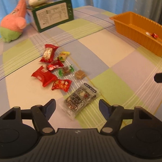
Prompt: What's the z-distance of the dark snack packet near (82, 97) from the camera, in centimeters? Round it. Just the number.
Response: 21

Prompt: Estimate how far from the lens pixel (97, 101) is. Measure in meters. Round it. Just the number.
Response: 0.23

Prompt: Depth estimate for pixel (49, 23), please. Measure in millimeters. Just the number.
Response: 417

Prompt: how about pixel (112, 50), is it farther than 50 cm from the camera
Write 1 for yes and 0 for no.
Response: 0

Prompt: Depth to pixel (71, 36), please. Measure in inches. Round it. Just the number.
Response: 15

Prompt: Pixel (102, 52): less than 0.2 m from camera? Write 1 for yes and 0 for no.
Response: 0

